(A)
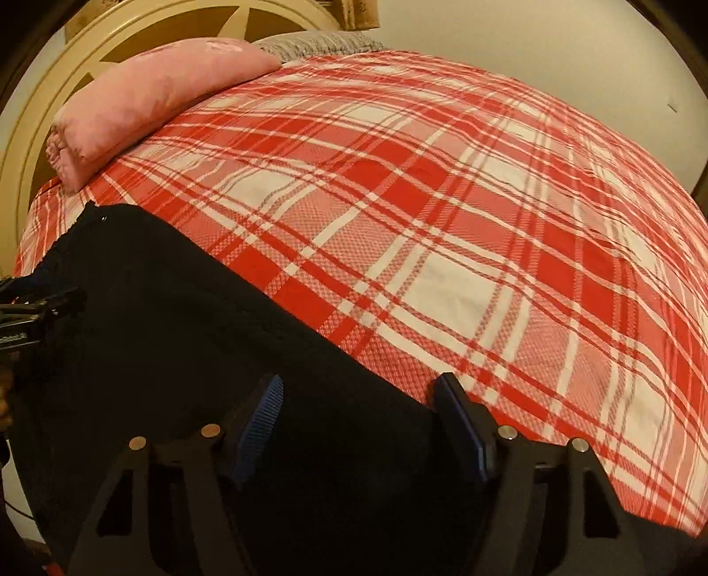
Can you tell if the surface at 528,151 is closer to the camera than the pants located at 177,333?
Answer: no
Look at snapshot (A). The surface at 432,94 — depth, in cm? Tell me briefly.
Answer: 32.8 cm.
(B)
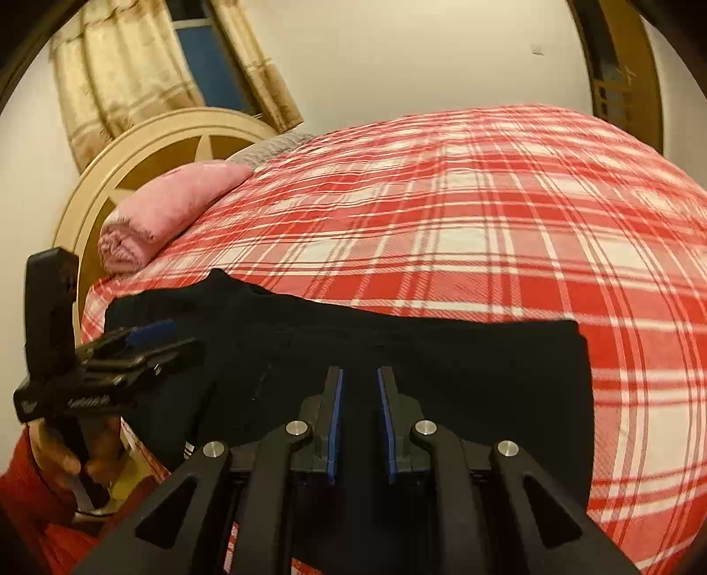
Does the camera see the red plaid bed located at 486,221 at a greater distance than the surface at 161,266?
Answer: no
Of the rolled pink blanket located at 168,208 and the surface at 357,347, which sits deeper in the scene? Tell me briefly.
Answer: The rolled pink blanket located at 168,208 is the more distant one.
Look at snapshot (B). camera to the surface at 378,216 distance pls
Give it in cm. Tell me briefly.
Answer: 33.4 cm or so.
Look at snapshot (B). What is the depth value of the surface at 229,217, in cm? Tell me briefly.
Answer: It's 59.3 cm away.
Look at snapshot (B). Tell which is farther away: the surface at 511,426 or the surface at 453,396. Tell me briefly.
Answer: The surface at 453,396.
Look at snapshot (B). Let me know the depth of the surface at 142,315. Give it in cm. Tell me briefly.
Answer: Maybe 30.2 cm.
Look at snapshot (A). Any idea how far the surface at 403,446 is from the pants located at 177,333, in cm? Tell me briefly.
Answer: My estimate is 12.7 cm.
